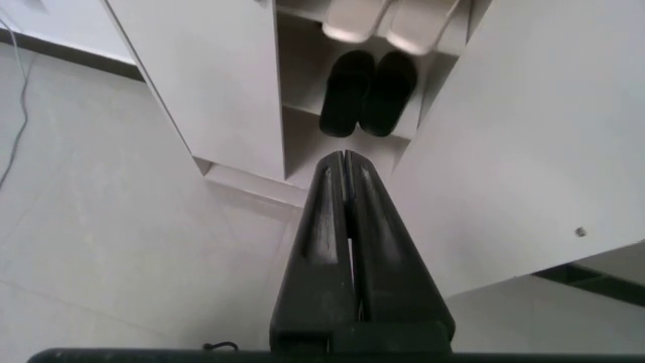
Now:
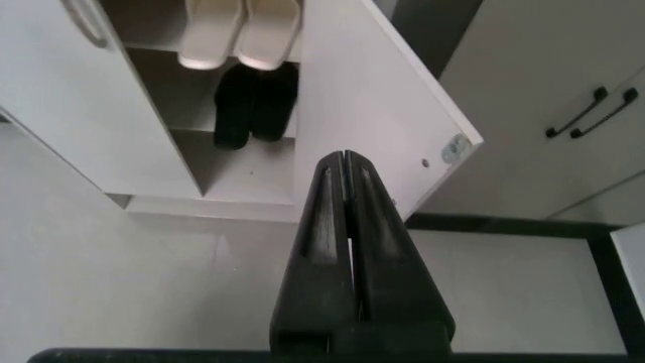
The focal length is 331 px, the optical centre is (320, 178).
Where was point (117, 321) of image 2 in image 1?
[178, 282]
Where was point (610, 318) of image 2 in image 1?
out of view
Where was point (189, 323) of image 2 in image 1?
[245, 302]
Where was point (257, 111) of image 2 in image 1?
[369, 101]
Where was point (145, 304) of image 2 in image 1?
[207, 272]
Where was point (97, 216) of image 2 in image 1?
[179, 176]
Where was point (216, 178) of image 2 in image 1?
[304, 163]
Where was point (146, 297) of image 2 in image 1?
[209, 267]
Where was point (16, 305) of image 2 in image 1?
[95, 243]
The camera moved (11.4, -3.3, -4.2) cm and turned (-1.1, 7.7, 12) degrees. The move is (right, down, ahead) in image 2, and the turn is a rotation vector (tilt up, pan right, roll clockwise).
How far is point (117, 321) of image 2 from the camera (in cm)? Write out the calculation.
Match in image 1: (178, 282)
Lens distortion: small
Without the rotation = (178, 282) rotated by (1.1, -7.7, -12) degrees = (150, 315)
Parallax in x = 150 - 117 = 33 px
Pixels from centre = 150 - 320 = -170 px
Depth = (focal length · move right - pixels from centre · move ahead) / parallax = (331 · 11.4 - (-170) · (-4.2)) / 33 = (3773.4 - 714) / 33 = 3059.4 / 33 = 92.7 cm
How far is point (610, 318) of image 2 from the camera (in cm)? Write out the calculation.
Match in image 1: out of view, so can't triangulate
Depth ≈ 109.1 cm
